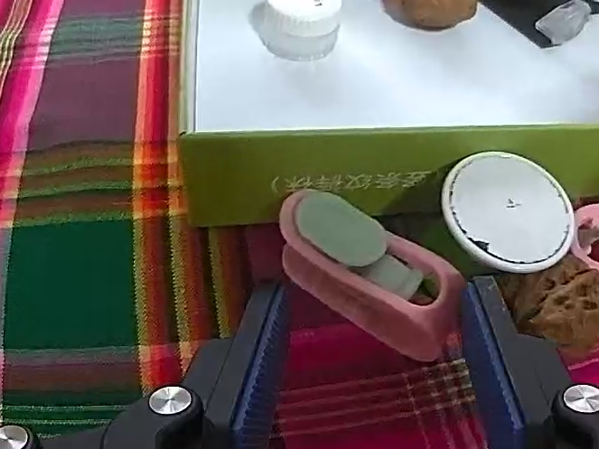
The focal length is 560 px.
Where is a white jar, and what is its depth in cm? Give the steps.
Location: (301, 22)
Opposite edges: (257, 10), (338, 27)
Size in the image = √((338 - 257)² + (27 - 10)²) = 83 px
Actual size ≈ 2.9 cm
Depth = focal length · actual size / size in the image = 560 · 2.9 / 83 = 19.6 cm
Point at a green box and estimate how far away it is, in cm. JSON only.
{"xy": [374, 158], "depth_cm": 13.4}
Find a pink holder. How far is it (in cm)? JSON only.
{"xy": [364, 275], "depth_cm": 12.4}
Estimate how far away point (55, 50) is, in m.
0.178
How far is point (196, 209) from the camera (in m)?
0.137
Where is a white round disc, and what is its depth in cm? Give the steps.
Location: (508, 210)
Opposite edges: (460, 161), (555, 265)
Size in the image = √((555 - 460)² + (265 - 161)²) = 141 px
Actual size ≈ 3.4 cm
Depth = focal length · actual size / size in the image = 560 · 3.4 / 141 = 13.5 cm
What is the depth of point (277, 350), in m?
0.102
